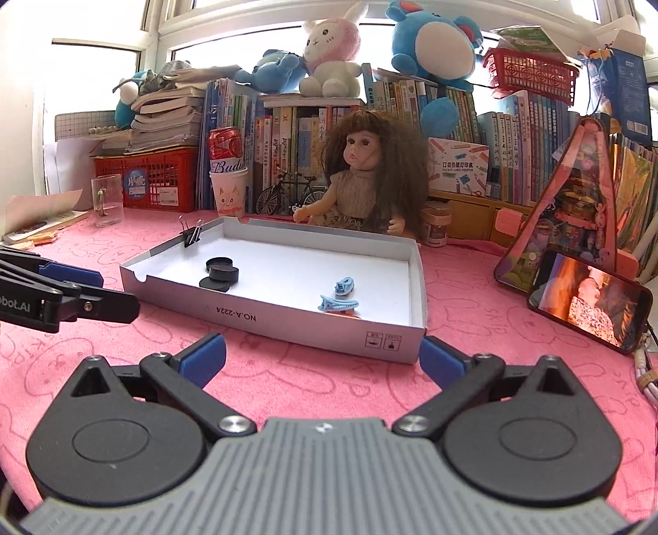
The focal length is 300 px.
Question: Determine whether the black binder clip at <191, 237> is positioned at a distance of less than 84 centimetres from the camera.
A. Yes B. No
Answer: A

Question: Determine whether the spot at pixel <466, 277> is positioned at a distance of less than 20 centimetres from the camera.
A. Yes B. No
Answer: B

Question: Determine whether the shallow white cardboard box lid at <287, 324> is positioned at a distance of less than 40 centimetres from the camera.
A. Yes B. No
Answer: A

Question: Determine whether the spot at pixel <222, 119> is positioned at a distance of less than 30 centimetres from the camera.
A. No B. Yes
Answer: A

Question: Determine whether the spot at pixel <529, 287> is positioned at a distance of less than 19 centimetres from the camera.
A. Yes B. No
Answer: B

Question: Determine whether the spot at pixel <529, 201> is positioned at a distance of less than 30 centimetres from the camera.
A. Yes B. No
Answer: B

